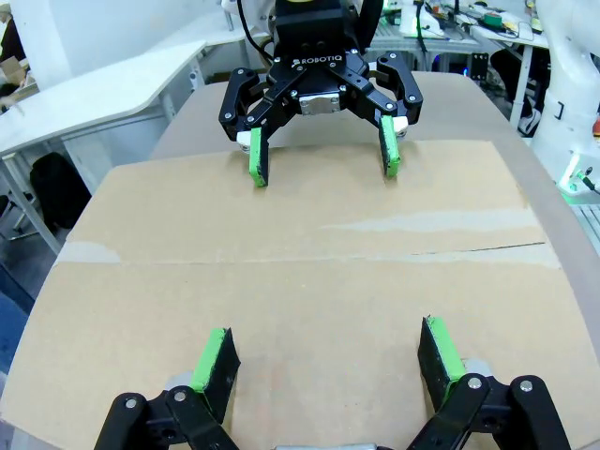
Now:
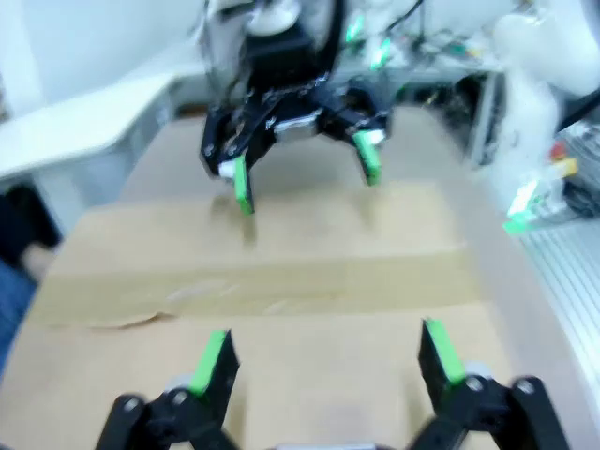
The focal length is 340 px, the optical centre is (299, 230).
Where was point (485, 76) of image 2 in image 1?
[521, 49]
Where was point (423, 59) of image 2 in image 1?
[459, 29]
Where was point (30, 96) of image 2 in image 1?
[56, 68]
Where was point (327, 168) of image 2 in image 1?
[369, 131]
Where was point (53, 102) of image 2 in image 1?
[80, 73]
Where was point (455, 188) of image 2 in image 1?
[501, 157]
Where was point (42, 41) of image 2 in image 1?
[67, 14]
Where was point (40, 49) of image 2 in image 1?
[65, 21]
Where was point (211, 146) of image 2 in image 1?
moved
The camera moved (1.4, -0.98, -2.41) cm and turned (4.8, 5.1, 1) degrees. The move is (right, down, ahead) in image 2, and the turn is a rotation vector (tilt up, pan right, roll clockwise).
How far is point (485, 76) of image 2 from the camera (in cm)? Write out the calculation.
Match in image 1: (521, 49)
Lens distortion: too large to triangulate
Depth ≈ 160.8 cm
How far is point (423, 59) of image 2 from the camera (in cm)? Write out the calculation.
Match in image 1: (459, 29)
Lens distortion: too large to triangulate
Depth ≈ 160.9 cm
